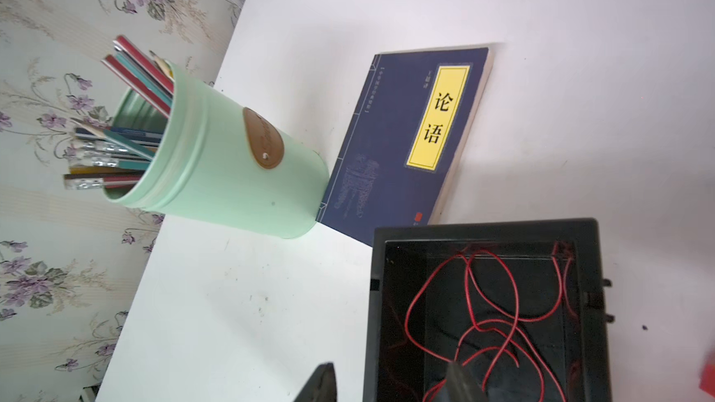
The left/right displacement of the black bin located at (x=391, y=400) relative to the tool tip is 0.003 m right.
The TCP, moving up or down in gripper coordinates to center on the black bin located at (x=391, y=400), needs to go 0.084 m down.
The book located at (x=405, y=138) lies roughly 0.211 m from the fingertips.
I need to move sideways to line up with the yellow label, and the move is 0.041 m right.
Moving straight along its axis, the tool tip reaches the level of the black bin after 0.046 m.
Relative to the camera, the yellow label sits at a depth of 0.250 m.
